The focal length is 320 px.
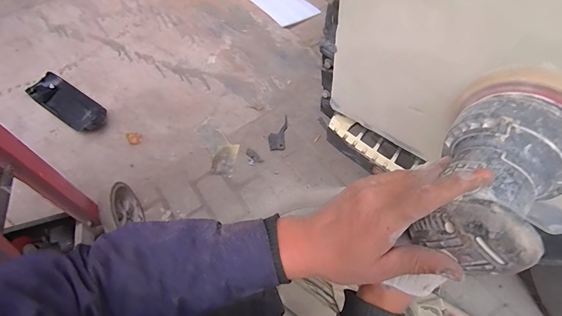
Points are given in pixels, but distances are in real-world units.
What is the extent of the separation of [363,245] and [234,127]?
92.7cm

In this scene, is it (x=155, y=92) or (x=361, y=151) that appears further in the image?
(x=155, y=92)

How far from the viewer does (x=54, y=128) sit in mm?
1114

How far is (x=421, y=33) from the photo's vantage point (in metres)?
0.341

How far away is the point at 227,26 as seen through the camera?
1.318 meters

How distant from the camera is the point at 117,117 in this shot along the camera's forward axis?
114.1 cm

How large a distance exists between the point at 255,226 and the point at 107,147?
0.969m

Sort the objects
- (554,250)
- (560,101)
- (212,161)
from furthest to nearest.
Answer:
(212,161)
(554,250)
(560,101)

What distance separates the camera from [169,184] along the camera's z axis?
104.8cm

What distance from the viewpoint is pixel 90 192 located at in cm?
104.5

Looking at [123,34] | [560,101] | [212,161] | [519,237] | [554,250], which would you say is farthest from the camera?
[123,34]

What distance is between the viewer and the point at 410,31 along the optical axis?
1.147ft

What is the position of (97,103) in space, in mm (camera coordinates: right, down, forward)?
(-665, -199, 1163)

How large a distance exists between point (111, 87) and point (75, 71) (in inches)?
6.08

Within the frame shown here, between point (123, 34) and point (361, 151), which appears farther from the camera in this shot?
point (123, 34)

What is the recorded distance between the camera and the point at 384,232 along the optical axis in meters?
0.272

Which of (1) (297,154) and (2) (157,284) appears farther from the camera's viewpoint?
(1) (297,154)

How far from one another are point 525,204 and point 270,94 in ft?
3.368

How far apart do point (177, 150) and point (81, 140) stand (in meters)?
0.338

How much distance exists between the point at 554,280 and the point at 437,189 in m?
0.669

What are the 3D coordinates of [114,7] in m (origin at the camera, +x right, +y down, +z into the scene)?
(-0.677, -0.613, 1.306)

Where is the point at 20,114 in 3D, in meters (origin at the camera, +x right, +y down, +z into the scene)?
(-0.916, -0.152, 1.127)

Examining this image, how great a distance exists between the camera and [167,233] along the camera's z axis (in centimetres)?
34.3
